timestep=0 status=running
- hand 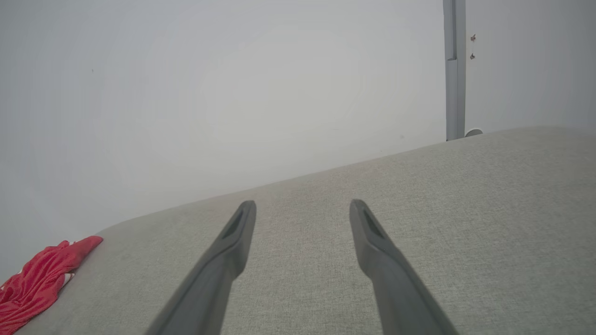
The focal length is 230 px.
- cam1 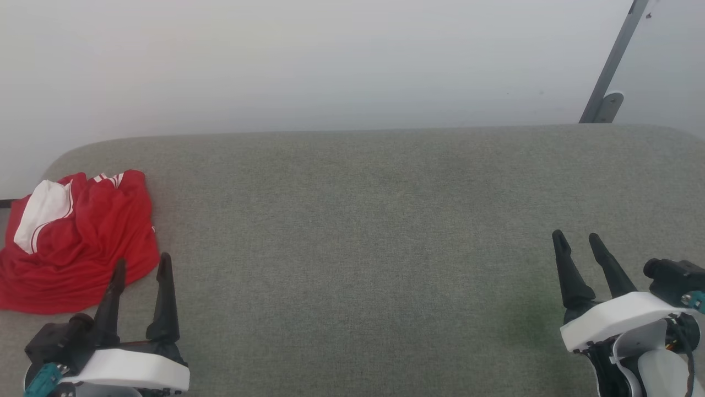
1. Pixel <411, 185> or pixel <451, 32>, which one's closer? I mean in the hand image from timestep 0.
pixel <411, 185>
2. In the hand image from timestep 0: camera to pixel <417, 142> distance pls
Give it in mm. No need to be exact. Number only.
572
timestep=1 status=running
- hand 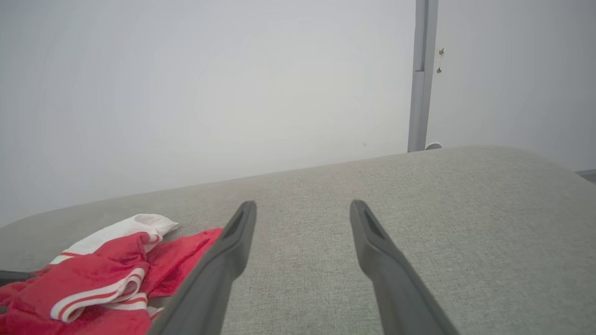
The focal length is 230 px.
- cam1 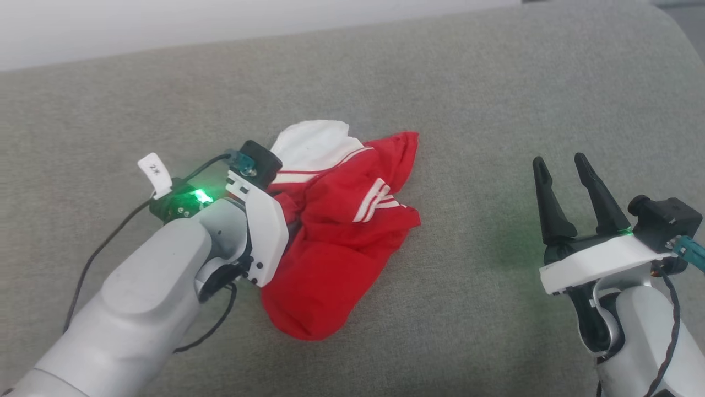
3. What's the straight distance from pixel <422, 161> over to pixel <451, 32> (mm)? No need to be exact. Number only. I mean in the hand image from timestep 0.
352
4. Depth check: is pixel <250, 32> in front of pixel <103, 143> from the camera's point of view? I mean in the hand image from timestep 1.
Yes.
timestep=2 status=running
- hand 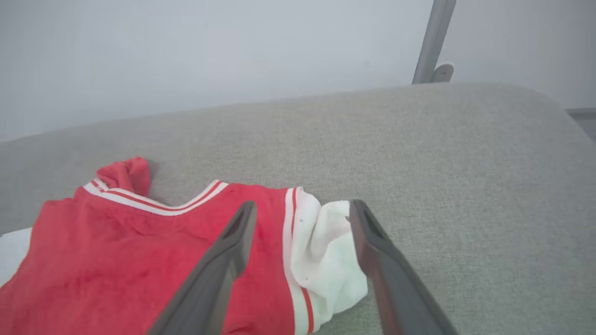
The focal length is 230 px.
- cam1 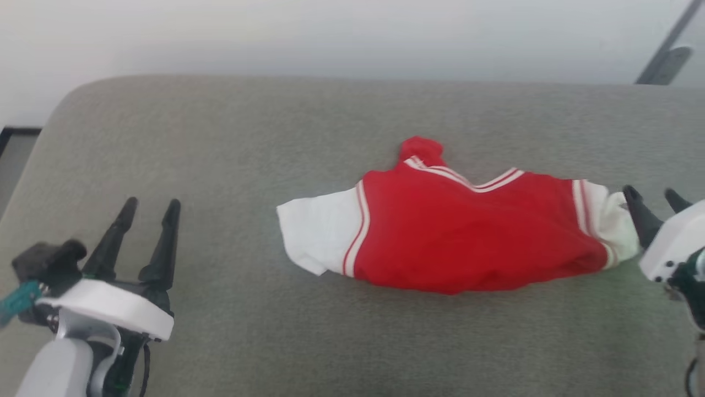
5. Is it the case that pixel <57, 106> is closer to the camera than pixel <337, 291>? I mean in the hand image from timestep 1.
No.
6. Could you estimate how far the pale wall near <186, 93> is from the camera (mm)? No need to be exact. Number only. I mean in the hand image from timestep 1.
484
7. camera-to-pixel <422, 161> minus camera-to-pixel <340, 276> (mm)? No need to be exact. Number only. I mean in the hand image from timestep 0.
127
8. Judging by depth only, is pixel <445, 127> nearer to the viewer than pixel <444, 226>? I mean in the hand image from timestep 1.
No.
